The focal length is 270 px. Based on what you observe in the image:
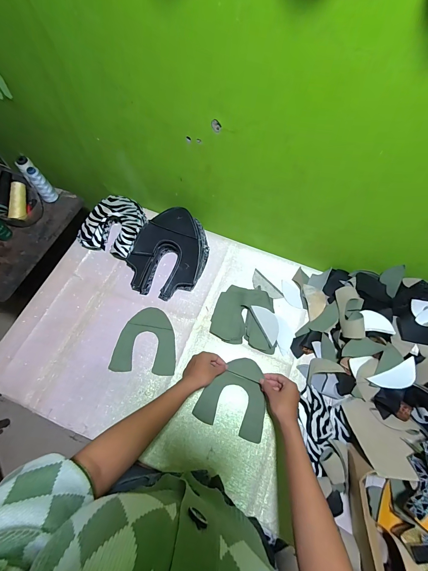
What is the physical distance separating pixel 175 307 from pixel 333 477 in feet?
1.66

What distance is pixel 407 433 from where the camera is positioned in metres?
0.54

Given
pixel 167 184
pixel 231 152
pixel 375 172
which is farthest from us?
pixel 167 184

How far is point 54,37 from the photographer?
0.51m

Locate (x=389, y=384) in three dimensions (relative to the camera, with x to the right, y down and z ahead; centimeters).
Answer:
(36.5, 20.6, 56.0)

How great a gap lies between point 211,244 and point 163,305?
0.761ft

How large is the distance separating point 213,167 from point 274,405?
521 millimetres

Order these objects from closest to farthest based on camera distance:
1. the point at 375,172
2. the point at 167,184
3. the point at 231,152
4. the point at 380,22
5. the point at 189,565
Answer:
the point at 189,565 < the point at 380,22 < the point at 375,172 < the point at 231,152 < the point at 167,184

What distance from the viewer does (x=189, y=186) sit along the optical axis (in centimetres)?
69.2

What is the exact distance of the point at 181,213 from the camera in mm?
717

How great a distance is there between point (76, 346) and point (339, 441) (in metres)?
0.66

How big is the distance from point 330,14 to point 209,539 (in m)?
0.58

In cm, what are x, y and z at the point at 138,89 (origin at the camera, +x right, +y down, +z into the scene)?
(-14.4, -37.5, 51.5)

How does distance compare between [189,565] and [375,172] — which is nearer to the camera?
[189,565]

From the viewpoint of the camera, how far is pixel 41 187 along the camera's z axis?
0.81 metres

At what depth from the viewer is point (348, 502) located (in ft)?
1.80

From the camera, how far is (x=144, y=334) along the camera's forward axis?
68.9 centimetres

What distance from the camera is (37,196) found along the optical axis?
0.85m

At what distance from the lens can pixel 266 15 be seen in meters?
0.35

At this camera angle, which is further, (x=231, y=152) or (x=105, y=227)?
(x=105, y=227)

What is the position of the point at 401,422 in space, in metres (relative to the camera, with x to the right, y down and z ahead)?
(0.386, 0.282, 0.555)

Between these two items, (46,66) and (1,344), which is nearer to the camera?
(46,66)

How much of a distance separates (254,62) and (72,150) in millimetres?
608
